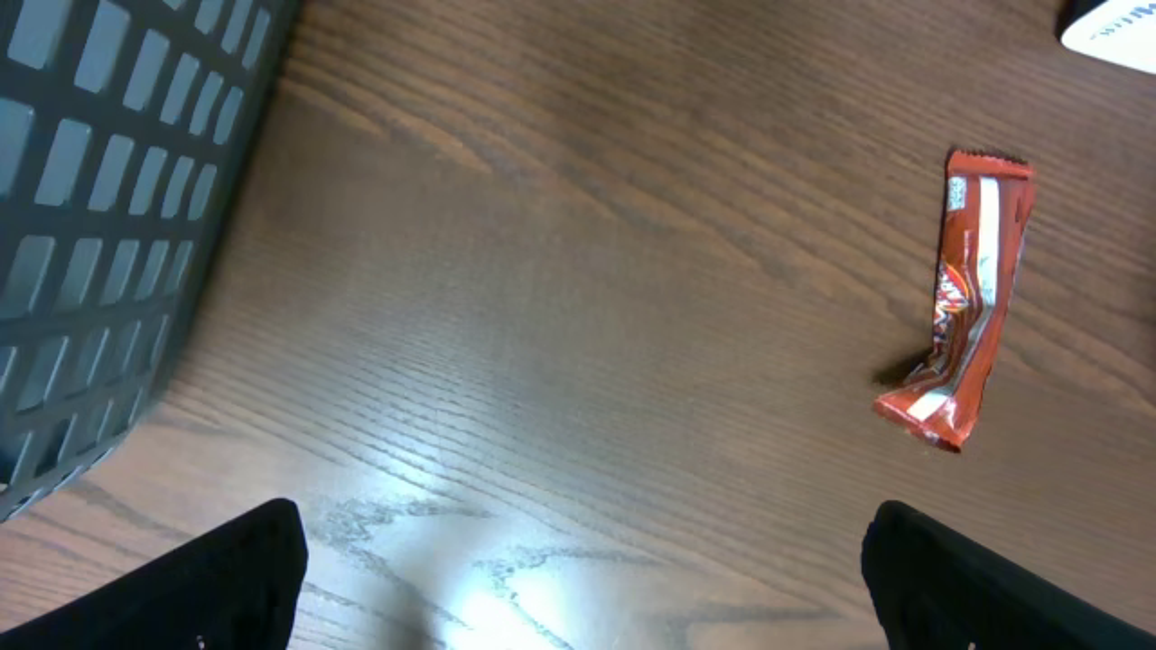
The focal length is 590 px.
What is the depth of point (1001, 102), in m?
0.343
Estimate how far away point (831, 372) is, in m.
0.349
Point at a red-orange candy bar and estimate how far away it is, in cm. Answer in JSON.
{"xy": [932, 405], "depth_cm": 31.9}
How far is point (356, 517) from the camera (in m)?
0.334
